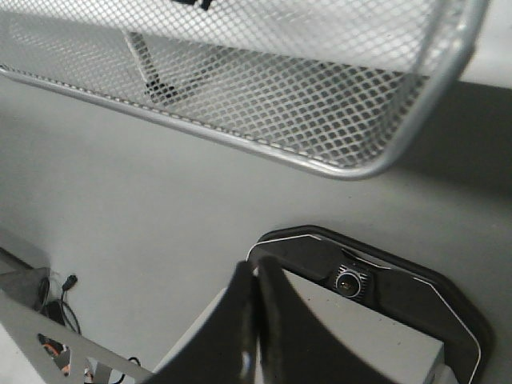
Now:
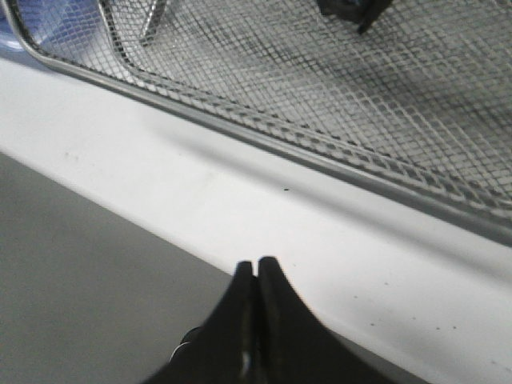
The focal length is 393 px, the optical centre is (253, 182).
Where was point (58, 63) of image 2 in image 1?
out of view
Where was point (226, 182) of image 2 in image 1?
out of view
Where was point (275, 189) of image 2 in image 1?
out of view
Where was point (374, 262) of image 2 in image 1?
out of view
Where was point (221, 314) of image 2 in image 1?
on the gripper
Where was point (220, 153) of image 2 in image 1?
out of view
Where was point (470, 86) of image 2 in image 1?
out of view
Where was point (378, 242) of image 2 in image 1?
out of view
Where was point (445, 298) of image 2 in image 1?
out of view
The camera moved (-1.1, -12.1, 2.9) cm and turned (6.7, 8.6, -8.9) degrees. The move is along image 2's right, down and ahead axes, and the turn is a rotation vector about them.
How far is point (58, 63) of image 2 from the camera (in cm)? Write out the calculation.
Match in image 1: out of view, so can't triangulate
Depth by eye ≈ 18.2 cm
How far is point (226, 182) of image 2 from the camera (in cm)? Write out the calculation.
Match in image 1: out of view, so can't triangulate
Depth by eye ≈ 25.4 cm
